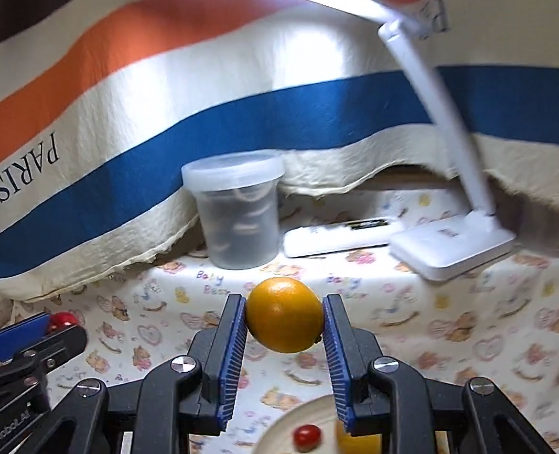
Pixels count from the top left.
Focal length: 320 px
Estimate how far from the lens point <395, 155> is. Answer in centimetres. ~35.2 centimetres
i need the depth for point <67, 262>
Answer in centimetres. ~31.2 centimetres
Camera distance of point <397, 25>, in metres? ~0.200 metres
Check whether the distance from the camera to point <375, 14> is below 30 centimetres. yes
